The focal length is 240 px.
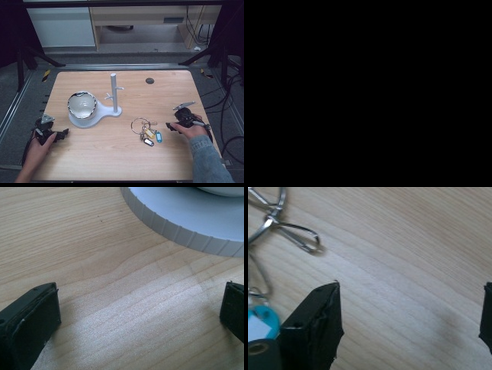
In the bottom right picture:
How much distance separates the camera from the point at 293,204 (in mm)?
158

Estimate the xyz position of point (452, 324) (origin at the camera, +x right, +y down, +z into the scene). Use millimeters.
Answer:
(46, 25, 131)

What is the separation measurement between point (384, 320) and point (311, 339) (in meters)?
0.068

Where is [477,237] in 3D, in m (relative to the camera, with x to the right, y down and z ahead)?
(0.067, -0.025, 0.144)

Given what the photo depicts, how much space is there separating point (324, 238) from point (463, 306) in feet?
0.299

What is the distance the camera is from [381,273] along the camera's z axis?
14.1 cm

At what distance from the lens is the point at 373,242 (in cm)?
14.7

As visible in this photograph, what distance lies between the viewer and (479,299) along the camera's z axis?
13.4 cm

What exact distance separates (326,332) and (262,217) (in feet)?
0.350

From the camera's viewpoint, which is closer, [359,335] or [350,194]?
[359,335]

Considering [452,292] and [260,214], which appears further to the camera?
[260,214]

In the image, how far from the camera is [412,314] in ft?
0.438

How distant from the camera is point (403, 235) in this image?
5.79 inches

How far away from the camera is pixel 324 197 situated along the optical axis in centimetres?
15.8

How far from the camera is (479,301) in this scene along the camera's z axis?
0.133m

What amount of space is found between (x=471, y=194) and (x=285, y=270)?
126 millimetres

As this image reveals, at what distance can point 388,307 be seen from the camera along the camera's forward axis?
135mm

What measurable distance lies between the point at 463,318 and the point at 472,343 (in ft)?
0.048

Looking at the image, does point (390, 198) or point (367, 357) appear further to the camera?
point (390, 198)

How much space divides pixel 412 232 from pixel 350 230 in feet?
0.125

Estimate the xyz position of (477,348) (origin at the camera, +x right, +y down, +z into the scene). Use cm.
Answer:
(5.9, 3.8, 12.6)
